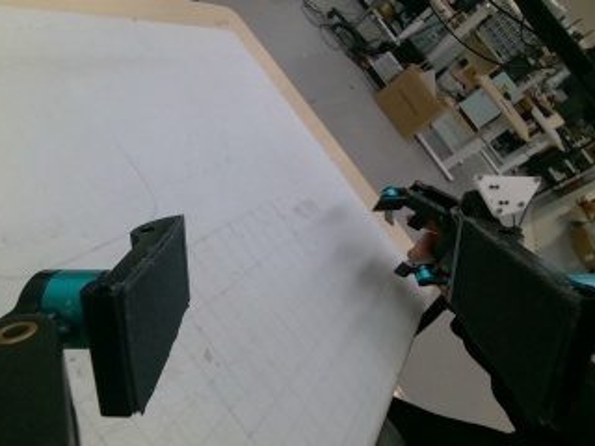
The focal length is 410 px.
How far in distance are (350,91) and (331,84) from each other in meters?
0.242

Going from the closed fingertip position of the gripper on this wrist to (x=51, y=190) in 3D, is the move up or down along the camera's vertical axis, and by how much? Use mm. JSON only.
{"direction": "up", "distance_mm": 31}

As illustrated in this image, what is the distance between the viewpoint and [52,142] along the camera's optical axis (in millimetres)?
299

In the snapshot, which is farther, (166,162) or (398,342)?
(398,342)

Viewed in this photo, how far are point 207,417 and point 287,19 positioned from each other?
2.886 meters

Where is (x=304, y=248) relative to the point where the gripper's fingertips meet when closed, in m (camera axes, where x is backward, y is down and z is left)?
(-0.340, 0.021, -0.002)

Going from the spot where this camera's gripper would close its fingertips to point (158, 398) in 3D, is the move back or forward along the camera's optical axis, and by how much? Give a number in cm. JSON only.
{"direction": "forward", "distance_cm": 14.4}

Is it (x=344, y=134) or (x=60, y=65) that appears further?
(x=344, y=134)

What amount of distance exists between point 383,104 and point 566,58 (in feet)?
7.174

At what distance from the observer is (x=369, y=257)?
21.41 inches

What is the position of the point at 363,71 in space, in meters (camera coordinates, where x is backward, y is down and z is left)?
(-3.328, -1.243, -0.538)

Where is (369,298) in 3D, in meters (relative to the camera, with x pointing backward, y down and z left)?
(-0.492, 0.091, -0.086)

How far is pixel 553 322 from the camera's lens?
7.0 cm

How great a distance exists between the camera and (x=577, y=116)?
435.1cm

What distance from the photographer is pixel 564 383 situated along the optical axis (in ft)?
0.225

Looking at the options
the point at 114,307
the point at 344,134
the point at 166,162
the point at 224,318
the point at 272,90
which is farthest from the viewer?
the point at 344,134

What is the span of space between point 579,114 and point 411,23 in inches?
84.36

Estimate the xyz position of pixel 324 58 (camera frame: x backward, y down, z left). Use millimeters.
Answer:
(-2819, -1148, -185)

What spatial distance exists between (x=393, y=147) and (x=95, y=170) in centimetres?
270.0

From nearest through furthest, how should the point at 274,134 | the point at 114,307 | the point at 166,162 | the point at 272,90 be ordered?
the point at 114,307
the point at 166,162
the point at 274,134
the point at 272,90

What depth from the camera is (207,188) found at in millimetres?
394

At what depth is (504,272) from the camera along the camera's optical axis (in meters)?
0.084

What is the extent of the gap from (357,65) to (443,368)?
95.59 inches

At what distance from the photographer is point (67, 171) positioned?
29.5 centimetres

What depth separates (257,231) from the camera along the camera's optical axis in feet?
1.356

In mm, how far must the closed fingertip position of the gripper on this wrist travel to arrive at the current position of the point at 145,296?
51

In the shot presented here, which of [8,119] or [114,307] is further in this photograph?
[8,119]
